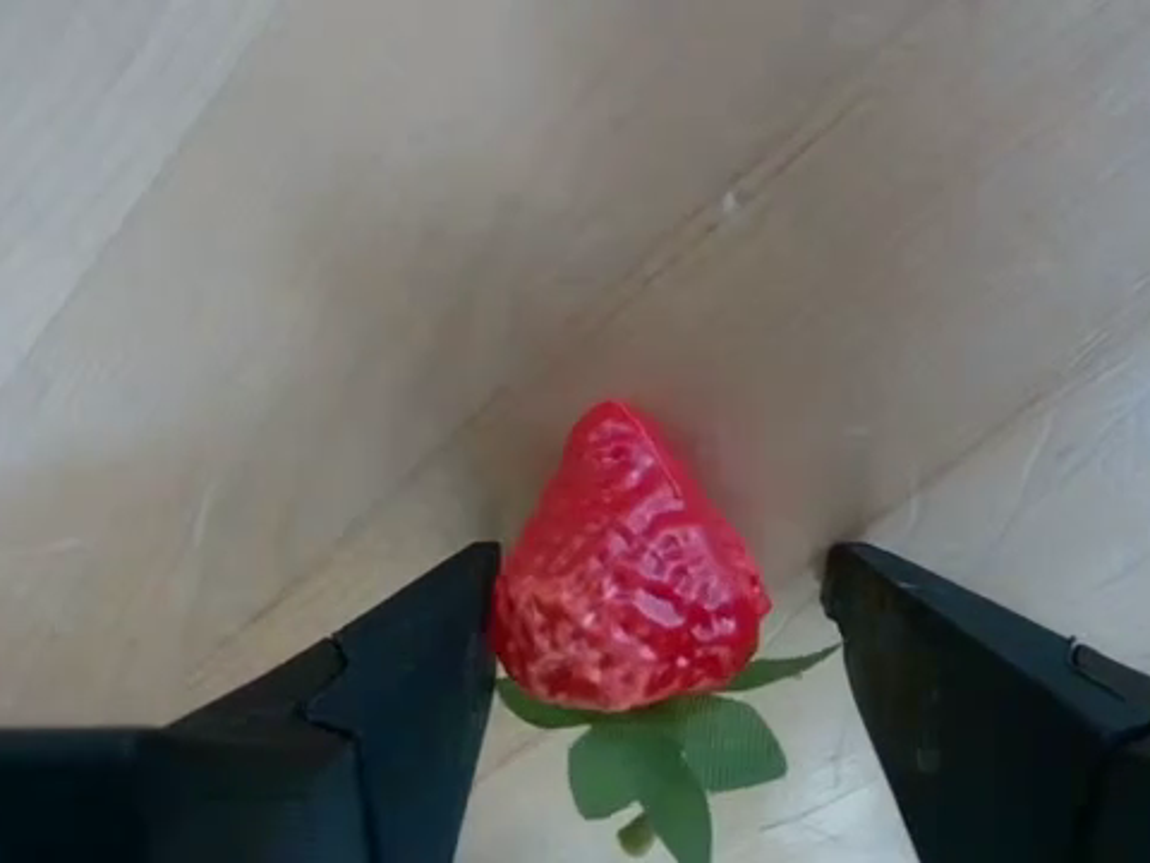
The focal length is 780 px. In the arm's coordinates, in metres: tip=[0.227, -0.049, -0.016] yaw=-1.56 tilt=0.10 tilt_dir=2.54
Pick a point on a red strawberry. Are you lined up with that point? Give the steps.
Red strawberry: pixel (628, 571)
Where the gripper would land: (651, 575)
Error right in the picture ~ -0.003 m
Error up in the picture ~ 0.014 m
Picture right, in the arm's axes = (cos(yaw), sin(yaw)) = (cos(-1.56), sin(-1.56)) = (0.011, -1.000)
Picture up, in the arm's axes = (-sin(yaw), cos(yaw)) = (1.000, 0.011)
Move = error right * picture right + error up * picture up = -0.003 * (0.011, -1.000) + 0.014 * (1.000, 0.011) = (0.014, 0.003) m
New position = tip + move = (0.227, -0.049) + (0.014, 0.003) = (0.241, -0.046) m
Distance to move = sqrt(0.014**2 + 0.003**2) = 0.014 m
Lined up (within 0.02 m)? 0.014 < 0.02, so yes
